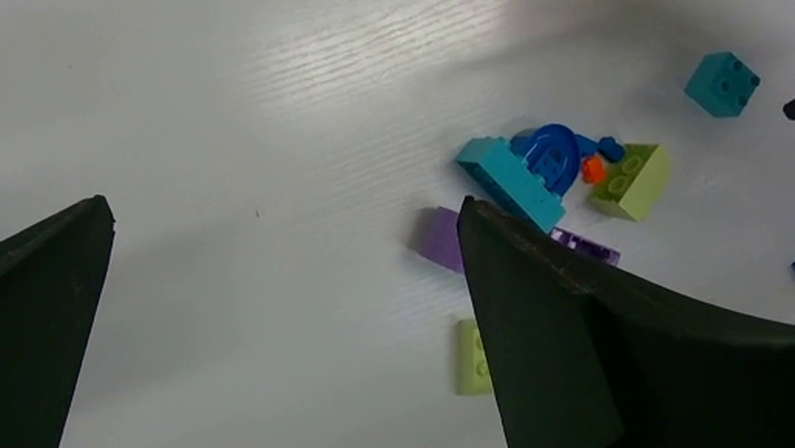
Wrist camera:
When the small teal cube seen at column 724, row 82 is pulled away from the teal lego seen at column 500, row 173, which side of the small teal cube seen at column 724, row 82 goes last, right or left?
left
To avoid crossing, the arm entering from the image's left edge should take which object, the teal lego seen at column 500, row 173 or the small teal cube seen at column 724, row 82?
the teal lego
